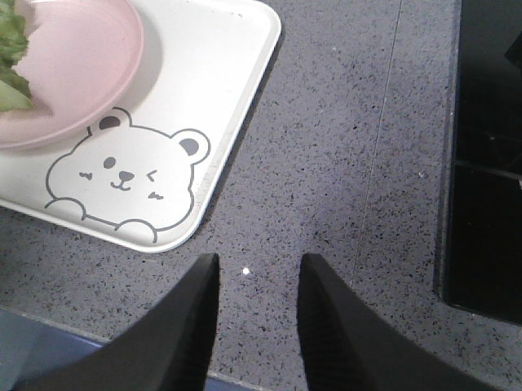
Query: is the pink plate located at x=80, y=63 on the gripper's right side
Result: no
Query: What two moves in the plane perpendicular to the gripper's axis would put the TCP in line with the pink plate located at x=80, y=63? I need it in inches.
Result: left by 6.1 in / up by 1.6 in
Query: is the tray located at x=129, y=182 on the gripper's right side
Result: no
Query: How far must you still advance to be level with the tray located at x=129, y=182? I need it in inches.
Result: 7.0 in
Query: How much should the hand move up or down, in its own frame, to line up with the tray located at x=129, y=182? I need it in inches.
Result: down by 1.4 in
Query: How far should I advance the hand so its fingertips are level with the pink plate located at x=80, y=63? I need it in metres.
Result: 0.269 m
